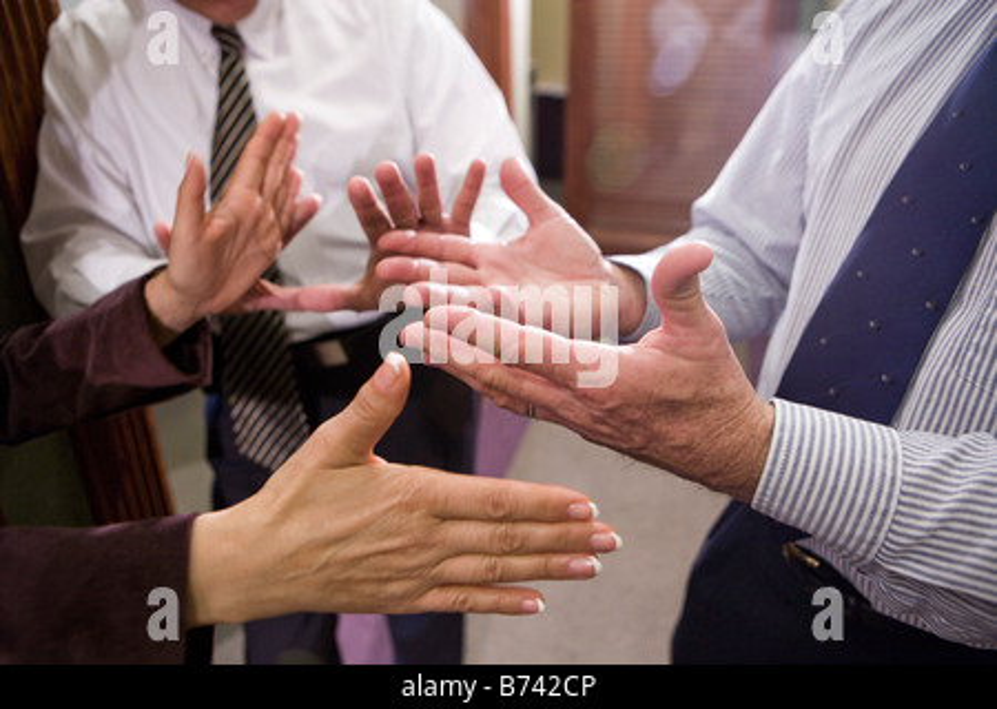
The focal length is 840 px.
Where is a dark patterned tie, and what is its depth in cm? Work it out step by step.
Location: (251, 333)
Edges: (220, 27), (269, 466)
Size in the image = sqrt((269 - 220)^2 + (466 - 27)^2) = 442 px
True size: about 46.0 cm
Distance = focal length * true size / size in the image = 840 * 46.0 / 442 = 87.4 cm
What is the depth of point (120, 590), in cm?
54.5
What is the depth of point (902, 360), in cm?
58.3
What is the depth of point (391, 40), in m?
0.973
